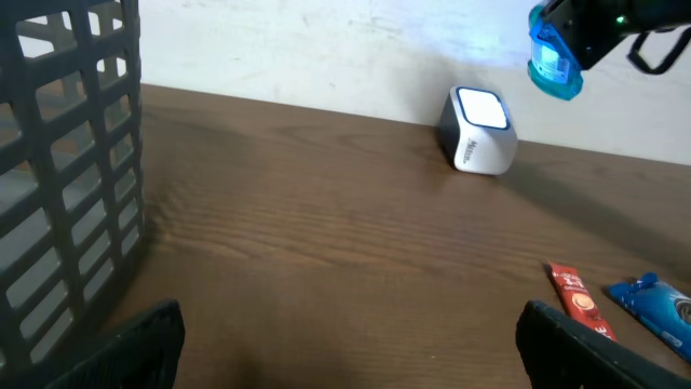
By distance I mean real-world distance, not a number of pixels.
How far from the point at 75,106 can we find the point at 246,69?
44.1cm

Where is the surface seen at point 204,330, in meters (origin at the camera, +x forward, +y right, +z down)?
(0.246, -0.101, 0.095)

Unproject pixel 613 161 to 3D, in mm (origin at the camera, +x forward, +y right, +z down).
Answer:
(647, 495, -63)

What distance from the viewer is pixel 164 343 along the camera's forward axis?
9.0 centimetres

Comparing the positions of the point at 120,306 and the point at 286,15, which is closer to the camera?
the point at 120,306

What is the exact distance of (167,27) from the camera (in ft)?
1.702

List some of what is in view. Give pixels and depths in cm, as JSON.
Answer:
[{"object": "blue packet", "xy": [661, 311], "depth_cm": 30.7}, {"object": "white scanner", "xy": [479, 129], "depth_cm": 47.8}]

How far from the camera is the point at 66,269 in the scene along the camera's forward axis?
0.174 metres

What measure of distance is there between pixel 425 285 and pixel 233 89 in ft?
1.459

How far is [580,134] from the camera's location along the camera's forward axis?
64.7cm

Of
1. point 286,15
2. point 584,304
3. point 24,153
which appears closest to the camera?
point 24,153

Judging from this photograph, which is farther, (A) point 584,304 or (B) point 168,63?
(B) point 168,63

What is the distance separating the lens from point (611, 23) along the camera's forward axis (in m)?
0.298

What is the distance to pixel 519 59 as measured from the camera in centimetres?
56.5

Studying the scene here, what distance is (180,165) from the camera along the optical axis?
0.399 m

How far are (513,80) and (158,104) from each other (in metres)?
0.564

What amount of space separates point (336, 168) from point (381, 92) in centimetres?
20.4

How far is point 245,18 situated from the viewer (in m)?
0.517
